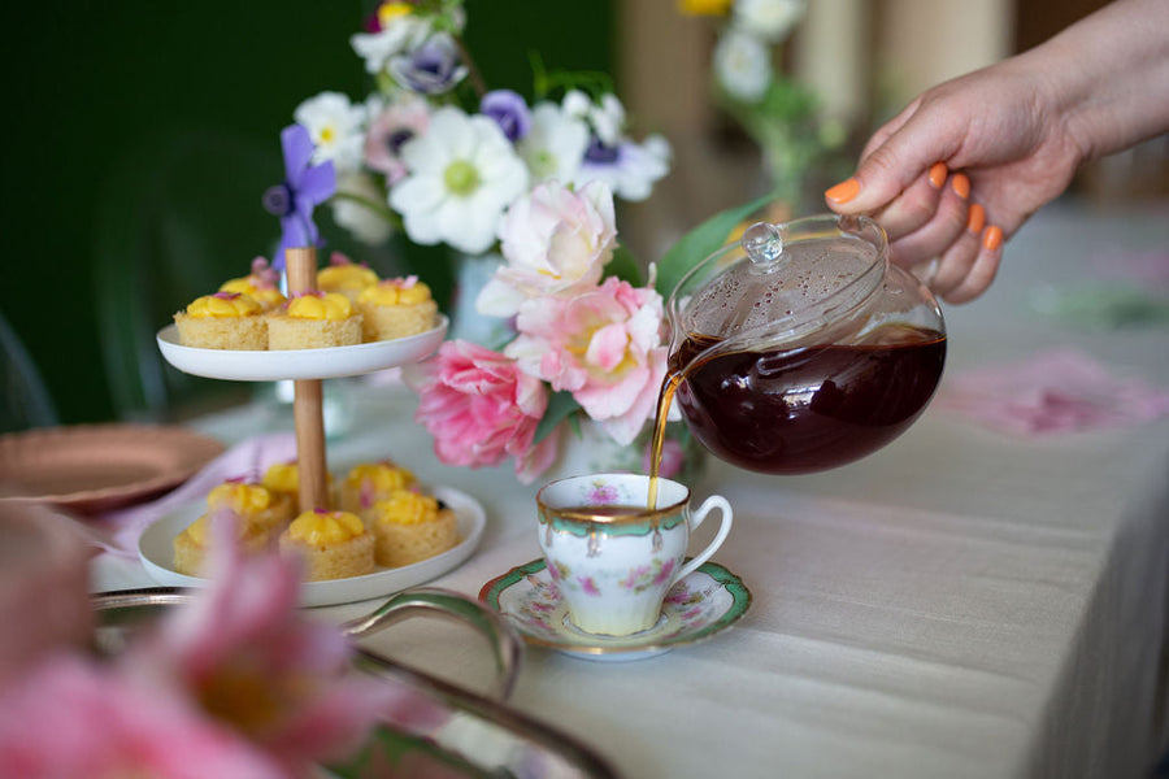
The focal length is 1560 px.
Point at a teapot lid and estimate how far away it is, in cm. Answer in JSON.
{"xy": [782, 279], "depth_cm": 85.8}
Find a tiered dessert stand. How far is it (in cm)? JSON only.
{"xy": [313, 438], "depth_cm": 91.7}
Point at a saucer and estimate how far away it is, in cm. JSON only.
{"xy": [672, 630], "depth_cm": 77.6}
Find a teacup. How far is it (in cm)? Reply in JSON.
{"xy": [620, 547], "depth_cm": 75.6}
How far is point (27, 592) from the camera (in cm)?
57.3
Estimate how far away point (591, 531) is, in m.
0.758
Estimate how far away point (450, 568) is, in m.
0.898
